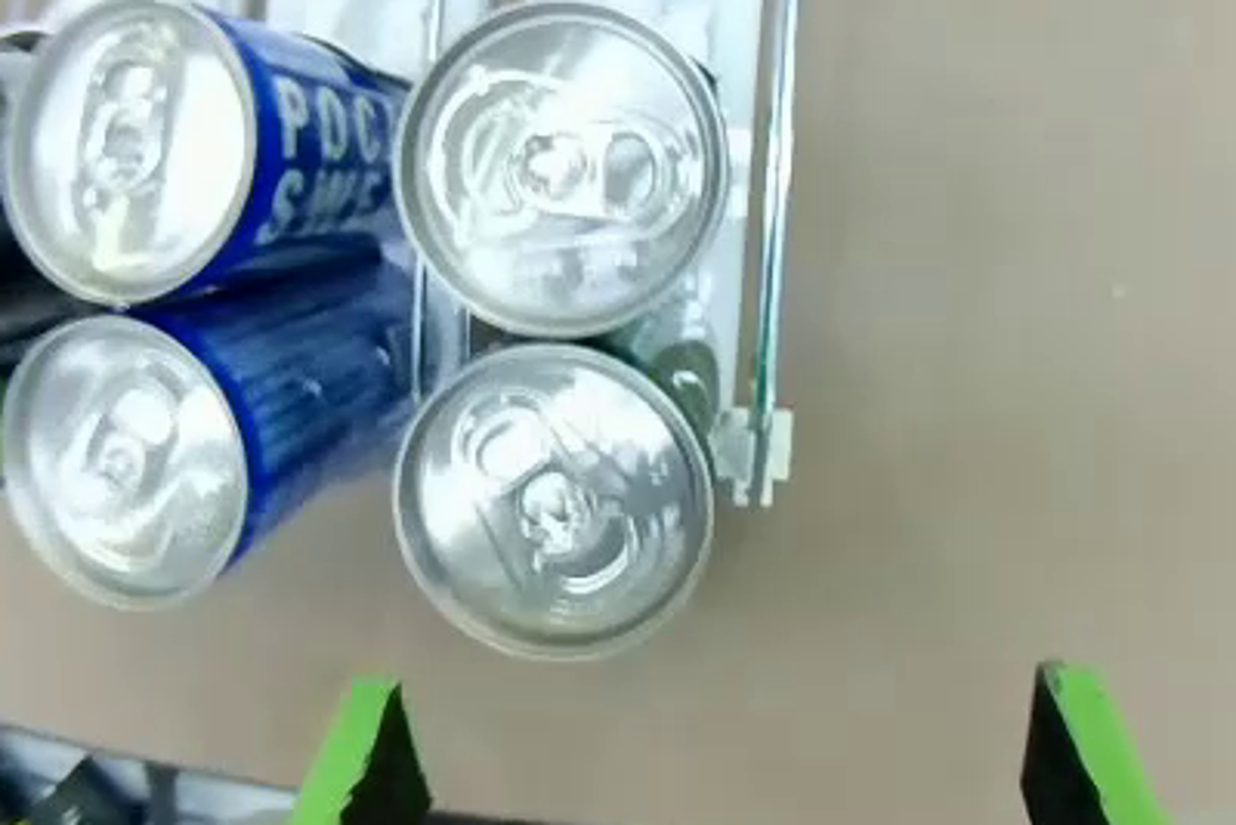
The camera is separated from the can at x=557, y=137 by 0.168 m.
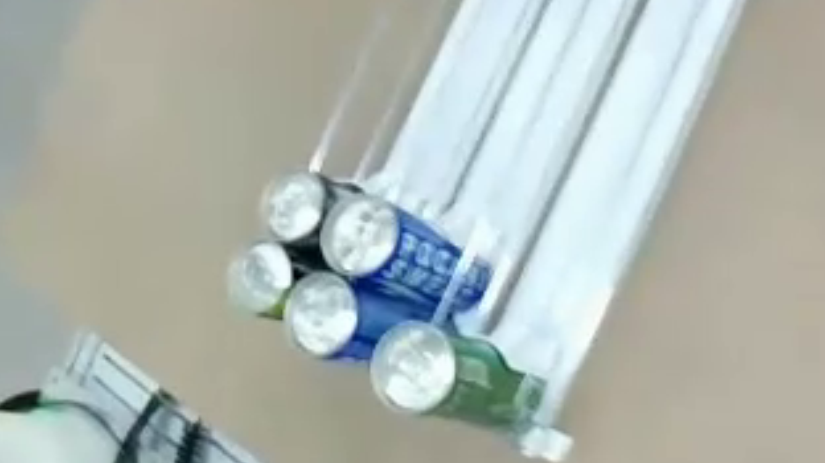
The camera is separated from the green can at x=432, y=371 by 0.528 m.
